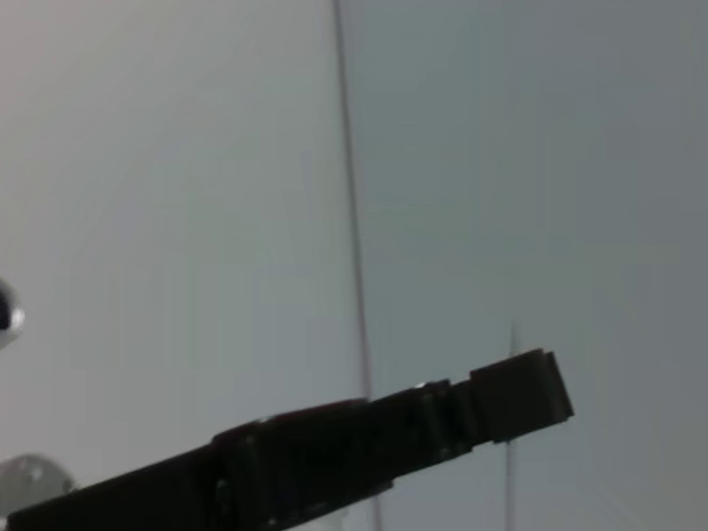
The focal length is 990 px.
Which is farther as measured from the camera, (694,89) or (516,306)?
(516,306)

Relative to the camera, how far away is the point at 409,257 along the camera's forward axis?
0.85 meters

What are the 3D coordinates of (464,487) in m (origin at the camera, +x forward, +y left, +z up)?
(0.792, -0.087, -0.176)

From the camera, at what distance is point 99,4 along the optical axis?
2.686 ft

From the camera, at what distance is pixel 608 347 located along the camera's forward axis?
66.2 cm

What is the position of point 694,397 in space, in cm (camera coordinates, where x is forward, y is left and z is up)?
(60.5, -20.7, -8.0)

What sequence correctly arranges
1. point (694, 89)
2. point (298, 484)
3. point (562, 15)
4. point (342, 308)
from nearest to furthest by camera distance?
point (298, 484), point (694, 89), point (562, 15), point (342, 308)

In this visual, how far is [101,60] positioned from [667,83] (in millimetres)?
453

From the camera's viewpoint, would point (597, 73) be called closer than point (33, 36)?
Yes

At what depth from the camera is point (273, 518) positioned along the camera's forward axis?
21.7cm

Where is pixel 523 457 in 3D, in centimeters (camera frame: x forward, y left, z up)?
(73.4, -12.4, -14.1)

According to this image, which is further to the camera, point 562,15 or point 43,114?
point 43,114

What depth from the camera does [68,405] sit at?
79.0 centimetres

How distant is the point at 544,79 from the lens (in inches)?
27.90

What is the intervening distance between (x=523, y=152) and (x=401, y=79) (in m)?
0.17

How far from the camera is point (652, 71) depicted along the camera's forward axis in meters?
0.63

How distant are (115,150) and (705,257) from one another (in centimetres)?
47.2

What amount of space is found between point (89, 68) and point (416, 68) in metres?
0.27

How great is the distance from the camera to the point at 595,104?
26.29 inches

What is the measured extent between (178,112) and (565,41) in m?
0.34

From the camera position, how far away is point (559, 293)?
2.296 feet

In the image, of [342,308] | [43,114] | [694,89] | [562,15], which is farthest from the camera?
[342,308]

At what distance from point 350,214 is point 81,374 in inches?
10.97
